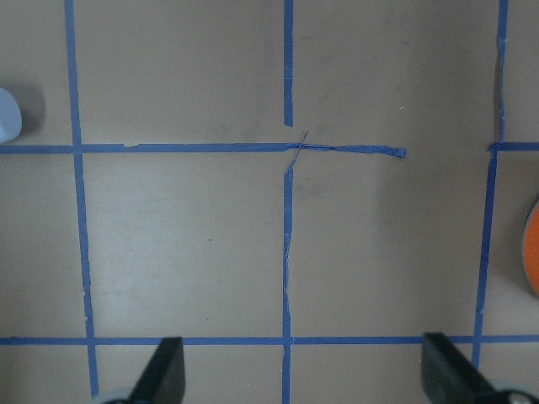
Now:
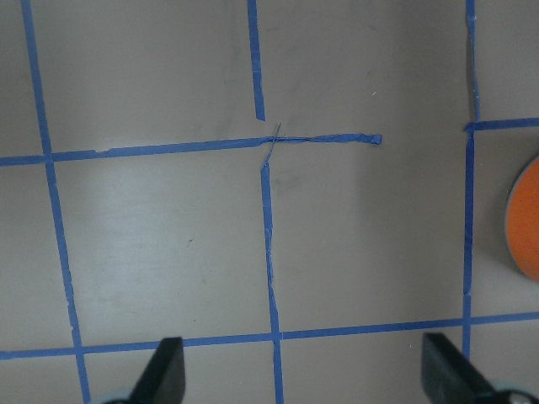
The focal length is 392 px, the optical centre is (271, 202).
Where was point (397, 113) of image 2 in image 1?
[422, 128]
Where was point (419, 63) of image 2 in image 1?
[448, 81]
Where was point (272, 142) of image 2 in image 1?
[298, 148]
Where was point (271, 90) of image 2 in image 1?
[301, 97]
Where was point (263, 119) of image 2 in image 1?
[290, 125]
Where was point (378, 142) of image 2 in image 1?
[402, 156]
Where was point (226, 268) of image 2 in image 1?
[243, 269]
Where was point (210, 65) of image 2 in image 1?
[243, 69]
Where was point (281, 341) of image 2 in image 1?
[292, 346]
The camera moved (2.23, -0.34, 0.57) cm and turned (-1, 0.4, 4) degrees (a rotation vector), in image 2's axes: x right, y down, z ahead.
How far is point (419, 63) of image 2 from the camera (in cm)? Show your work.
Same point in image 1: (448, 81)
Lens distortion: small
Without the rotation = (448, 81) rotated by (1, -0.4, -4) degrees = (437, 62)
Shift in x = 437 - 419 = 18 px
Pixels from centre = 437 - 271 = 166 px
Depth = (focal length * move right - pixels from centre * move ahead) / shift = (392 * 2.23 - 166 * 0.57) / 18 = (874.16 - 94.62) / 18 = 779.54 / 18 = 43.3 cm
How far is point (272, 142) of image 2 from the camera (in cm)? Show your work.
Same point in image 1: (298, 148)
Lens distortion: small
Without the rotation = (298, 148) rotated by (1, -0.4, -4) degrees = (291, 139)
Shift in x = 291 - 272 = 19 px
Pixels from centre = 291 - 271 = 20 px
Depth = (focal length * move right - pixels from centre * move ahead) / shift = (392 * 2.23 - 20 * 0.57) / 19 = (874.16 - 11.4) / 19 = 862.76 / 19 = 45.4 cm
